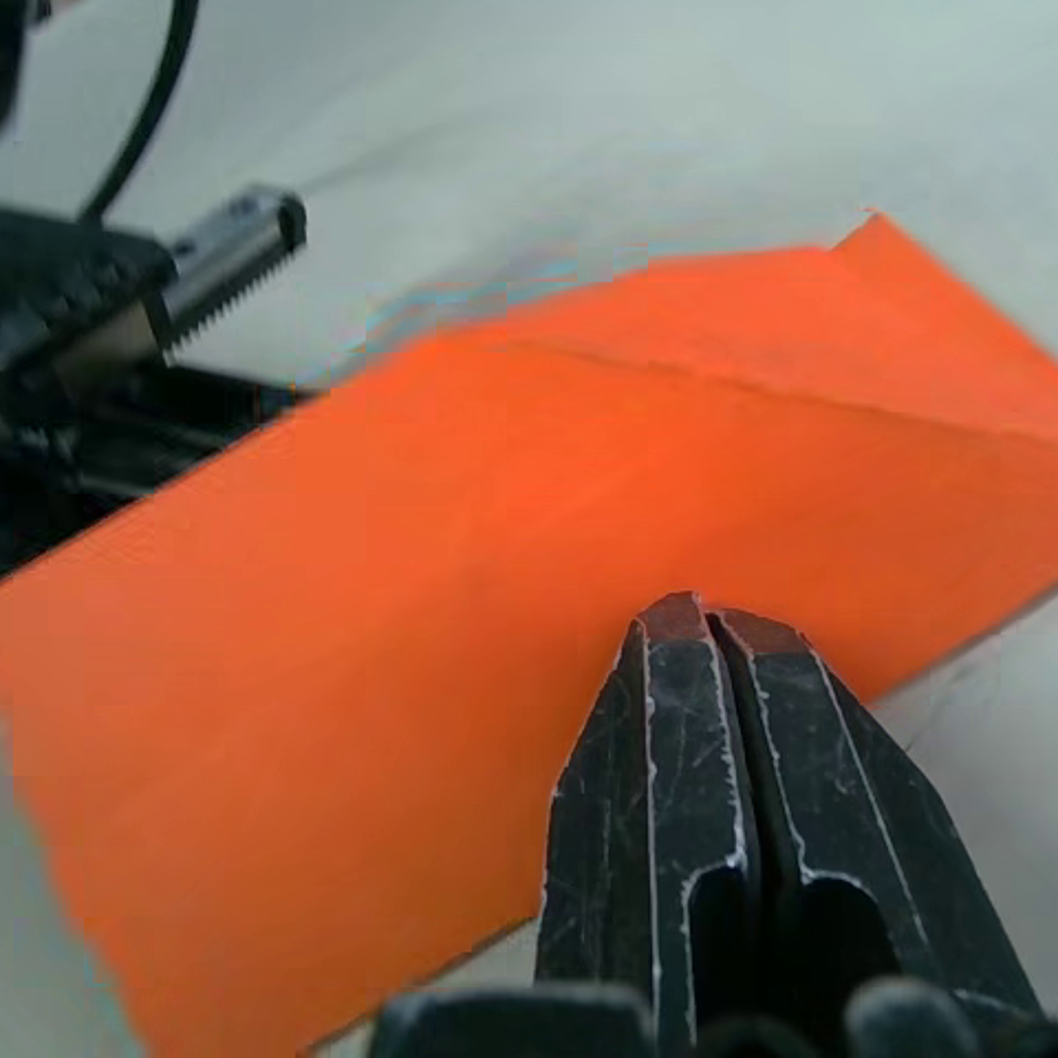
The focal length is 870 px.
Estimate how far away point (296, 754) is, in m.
0.100
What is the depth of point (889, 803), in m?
0.064
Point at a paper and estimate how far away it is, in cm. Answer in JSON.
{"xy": [494, 510], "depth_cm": 11.3}
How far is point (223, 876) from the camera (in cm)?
9.4
